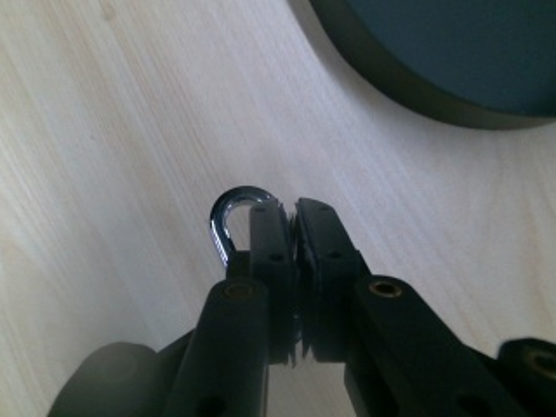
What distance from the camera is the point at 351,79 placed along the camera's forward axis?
143 mm

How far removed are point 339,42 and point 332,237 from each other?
0.082 metres

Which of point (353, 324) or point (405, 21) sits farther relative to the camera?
point (405, 21)

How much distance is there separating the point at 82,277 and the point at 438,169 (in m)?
0.144

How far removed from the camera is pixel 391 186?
0.479 feet

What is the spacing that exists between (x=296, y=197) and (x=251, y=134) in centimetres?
2.9

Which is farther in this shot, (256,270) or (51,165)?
(51,165)

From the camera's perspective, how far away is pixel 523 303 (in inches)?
5.91

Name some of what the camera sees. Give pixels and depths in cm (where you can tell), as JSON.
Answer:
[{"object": "small shiny metal hook", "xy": [231, 223]}, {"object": "wooden table", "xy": [44, 157], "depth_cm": 14.1}]

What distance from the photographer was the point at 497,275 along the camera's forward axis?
14.9 centimetres

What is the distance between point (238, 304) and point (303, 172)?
3.31 inches

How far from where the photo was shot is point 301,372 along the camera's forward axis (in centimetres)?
14.9

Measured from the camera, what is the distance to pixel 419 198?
14.7cm

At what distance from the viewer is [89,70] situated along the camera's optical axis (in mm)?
140

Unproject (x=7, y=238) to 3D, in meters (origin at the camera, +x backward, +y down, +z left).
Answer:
(-0.143, 0.012, 0.107)

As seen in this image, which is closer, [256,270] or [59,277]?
[256,270]

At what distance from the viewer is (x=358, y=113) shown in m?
0.144

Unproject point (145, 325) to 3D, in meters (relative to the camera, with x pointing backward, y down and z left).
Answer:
(-0.147, 0.047, 0.053)
